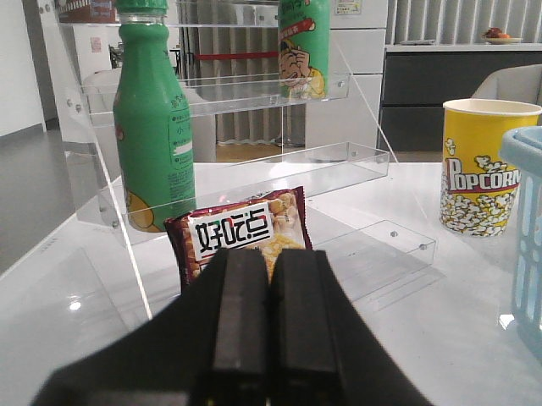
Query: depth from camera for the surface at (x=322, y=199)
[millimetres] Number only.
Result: 735
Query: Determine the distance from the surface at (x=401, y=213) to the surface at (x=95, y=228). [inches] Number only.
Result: 18.7
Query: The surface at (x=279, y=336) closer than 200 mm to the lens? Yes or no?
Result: Yes
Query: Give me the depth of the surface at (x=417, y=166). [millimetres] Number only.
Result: 901
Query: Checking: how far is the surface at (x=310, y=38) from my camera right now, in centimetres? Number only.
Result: 50.9
